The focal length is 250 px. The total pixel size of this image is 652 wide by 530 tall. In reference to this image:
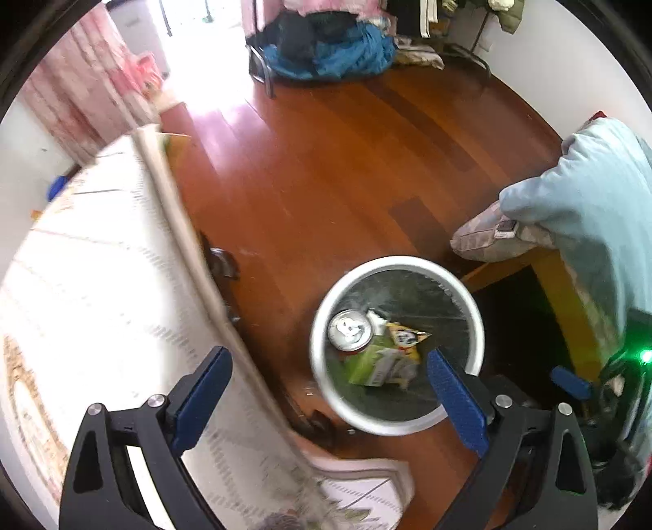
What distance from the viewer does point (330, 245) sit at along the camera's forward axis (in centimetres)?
63.1

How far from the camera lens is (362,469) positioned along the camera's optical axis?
0.804 ft

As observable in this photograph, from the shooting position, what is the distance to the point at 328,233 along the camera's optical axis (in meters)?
0.640

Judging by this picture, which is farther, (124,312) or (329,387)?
(329,387)

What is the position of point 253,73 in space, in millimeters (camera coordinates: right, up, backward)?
(-360, 986, -871)

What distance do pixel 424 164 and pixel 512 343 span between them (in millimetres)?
628

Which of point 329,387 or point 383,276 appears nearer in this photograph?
point 329,387

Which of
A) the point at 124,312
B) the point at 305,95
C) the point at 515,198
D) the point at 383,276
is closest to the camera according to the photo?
the point at 124,312

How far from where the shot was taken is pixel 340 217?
0.656 metres

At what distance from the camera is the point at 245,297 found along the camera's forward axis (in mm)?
587

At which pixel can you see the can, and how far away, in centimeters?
[351, 330], 31.5 centimeters

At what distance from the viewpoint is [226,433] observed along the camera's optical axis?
0.431 ft

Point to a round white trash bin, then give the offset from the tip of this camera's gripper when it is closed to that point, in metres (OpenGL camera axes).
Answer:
(397, 264), offset (0.098, 0.052, -0.208)

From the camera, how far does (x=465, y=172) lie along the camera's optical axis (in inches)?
28.76

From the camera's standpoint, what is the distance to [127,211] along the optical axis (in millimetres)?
170

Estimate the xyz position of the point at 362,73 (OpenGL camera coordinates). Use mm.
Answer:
(153, 885, -811)

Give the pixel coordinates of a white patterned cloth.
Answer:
(102, 285)

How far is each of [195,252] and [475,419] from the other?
0.918ft

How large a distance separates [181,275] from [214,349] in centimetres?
13.1

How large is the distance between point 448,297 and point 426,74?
1.321 metres
